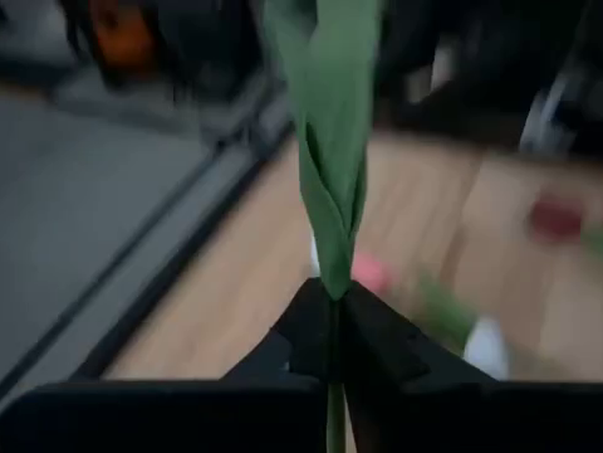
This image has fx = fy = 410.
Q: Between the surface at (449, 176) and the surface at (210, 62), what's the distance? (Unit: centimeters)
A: ~208.7 cm
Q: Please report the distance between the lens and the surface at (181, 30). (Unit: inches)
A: ~83.0 in
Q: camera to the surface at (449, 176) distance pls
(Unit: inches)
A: ~18.0 in
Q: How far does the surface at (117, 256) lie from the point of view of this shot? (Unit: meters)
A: ~1.721 m
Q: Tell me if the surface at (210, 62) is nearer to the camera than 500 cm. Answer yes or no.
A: Yes
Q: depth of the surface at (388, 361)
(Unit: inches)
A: ~2.6 in
